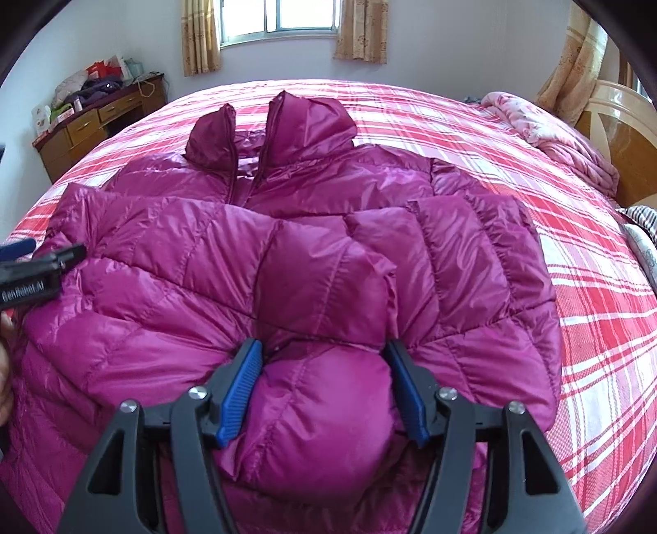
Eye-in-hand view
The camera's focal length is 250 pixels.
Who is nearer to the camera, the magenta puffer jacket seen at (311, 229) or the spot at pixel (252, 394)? spot at pixel (252, 394)
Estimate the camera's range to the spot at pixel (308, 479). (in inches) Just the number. 2.5
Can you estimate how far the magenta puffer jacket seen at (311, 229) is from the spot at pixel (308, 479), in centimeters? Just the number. 11.5
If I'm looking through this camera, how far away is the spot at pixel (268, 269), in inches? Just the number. 4.9
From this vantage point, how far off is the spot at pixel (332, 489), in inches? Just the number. 2.5
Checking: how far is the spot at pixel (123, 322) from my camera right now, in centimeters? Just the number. 10.2
